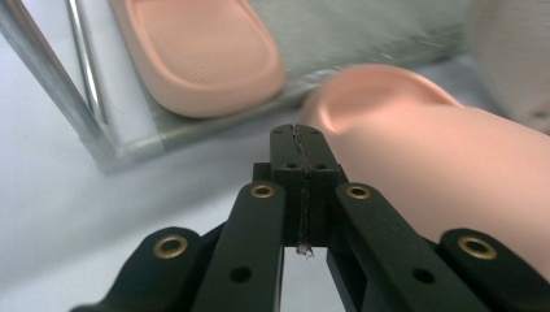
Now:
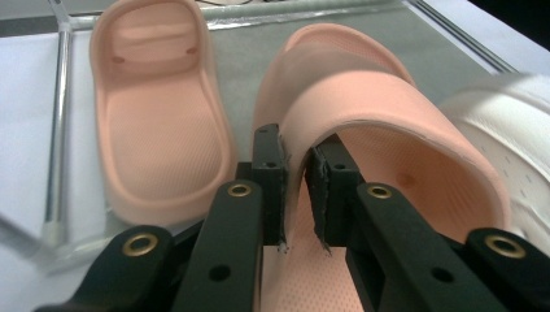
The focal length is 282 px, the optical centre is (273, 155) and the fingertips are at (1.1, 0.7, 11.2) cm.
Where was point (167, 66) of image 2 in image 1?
out of view
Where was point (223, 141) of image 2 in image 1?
[267, 37]
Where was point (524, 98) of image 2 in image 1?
out of view
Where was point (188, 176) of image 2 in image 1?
[237, 64]
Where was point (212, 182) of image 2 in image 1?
[260, 73]
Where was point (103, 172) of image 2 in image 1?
[139, 59]
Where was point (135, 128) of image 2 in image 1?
[172, 26]
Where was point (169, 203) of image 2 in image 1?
[219, 87]
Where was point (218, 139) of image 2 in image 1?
[261, 35]
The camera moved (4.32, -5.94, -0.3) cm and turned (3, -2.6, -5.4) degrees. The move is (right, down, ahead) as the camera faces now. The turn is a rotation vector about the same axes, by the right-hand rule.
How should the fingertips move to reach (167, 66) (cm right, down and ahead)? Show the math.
Same point in image 1: out of view, so can't triangulate
Depth by eye ≈ 24.4 cm
Right of the camera = (x - centre x) · depth / focal length = (167 - 273) · 24.4 / 282 = -9.2 cm
Down from the camera = (y - centre y) · depth / focal length = (66 - 155) · 24.4 / 282 = -7.7 cm
From the fingertips = (right, down, depth) - fingertips = (-9.2, -7.7, 24.4) - (1.1, 0.7, 11.2) = (-10.3, -8.4, 13.2) cm
Between the fingers? no
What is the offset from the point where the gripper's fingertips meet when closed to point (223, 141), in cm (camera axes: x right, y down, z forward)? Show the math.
Same point in image 1: (267, 37)
Lens distortion: small
With the camera's turn undone = (267, 37) rotated by (-3, 2.6, 5.4) degrees = (290, 54)
Parallax in y = 54 - 141 = -87 px
Pixels from centre = 54 - 155 = -101 px
Depth = (focal length · move down - pixels from centre · move ahead) / parallax = (282 · (-5.94) - (-101) · (-0.3)) / (-87) = (-1675.08 - 30.3) / (-87) = -1705.38 / (-87) = 19.6 cm
Right of the camera = (x - centre x) · depth / focal length = (223 - 273) · 19.6 / 282 = -3.5 cm
Down from the camera = (y - centre y) · depth / focal length = (141 - 155) · 19.6 / 282 = -1.0 cm
From the fingertips = (right, down, depth) - fingertips = (-3.5, -1.0, 19.6) - (1.1, 0.7, 11.2) = (-4.6, -1.7, 8.4) cm
Between the fingers? no
